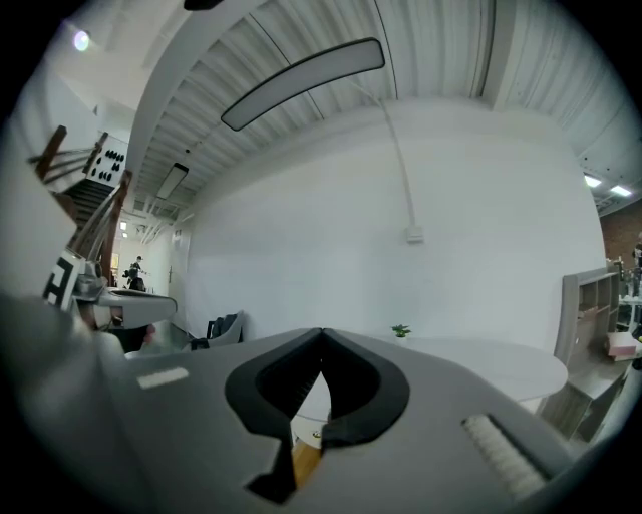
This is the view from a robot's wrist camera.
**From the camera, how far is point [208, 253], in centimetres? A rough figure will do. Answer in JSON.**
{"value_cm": 158}

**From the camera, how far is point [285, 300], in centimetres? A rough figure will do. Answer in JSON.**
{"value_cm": 104}

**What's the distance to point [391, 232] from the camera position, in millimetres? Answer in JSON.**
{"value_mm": 799}

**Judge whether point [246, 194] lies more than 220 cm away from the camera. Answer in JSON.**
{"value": false}

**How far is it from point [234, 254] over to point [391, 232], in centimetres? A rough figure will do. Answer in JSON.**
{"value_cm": 136}

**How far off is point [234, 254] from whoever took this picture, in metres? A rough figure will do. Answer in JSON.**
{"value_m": 1.34}

